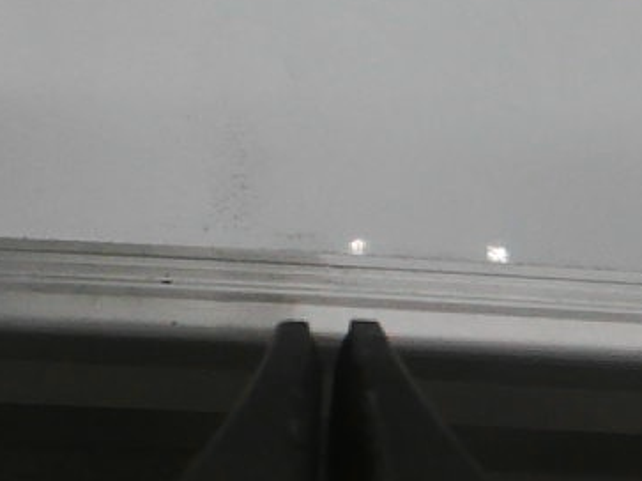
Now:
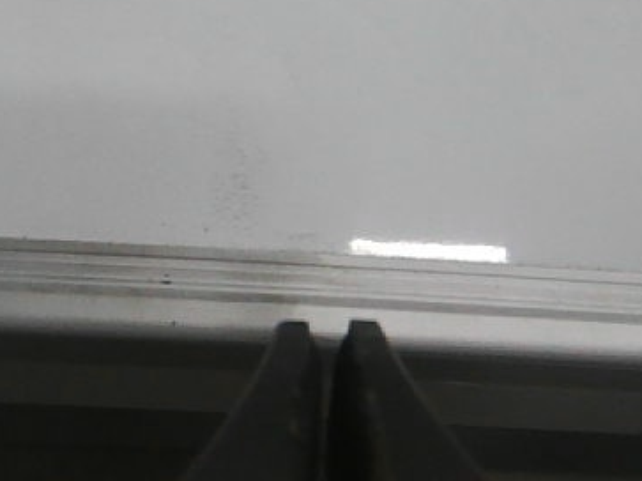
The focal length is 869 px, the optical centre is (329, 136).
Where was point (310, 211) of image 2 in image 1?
[309, 211]
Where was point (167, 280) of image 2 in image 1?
[167, 279]
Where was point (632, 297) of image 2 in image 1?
[631, 297]
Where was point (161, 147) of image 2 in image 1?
[161, 147]
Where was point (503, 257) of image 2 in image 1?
[502, 256]
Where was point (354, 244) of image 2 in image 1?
[354, 244]
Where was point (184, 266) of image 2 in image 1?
[184, 265]
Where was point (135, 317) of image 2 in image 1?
[135, 317]
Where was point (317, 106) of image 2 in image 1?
[316, 106]
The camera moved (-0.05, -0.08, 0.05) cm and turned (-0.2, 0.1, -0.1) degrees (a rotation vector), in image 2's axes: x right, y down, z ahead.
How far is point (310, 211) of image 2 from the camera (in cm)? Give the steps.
Match in image 1: (309, 211)
Lens distortion: small
Without the rotation = (309, 211) rotated by (0.2, -0.1, 0.1) degrees = (307, 208)
Disparity in x = 307 - 310 = -3 px, too small to triangulate
Depth: about 19.8 cm
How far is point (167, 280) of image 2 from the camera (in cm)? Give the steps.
Match in image 1: (167, 279)
Lens distortion: small
Without the rotation = (167, 279) rotated by (0.2, -0.1, 0.1) degrees = (165, 276)
Disparity in y = 276 - 280 = -4 px, too small to triangulate
Depth: about 19.4 cm
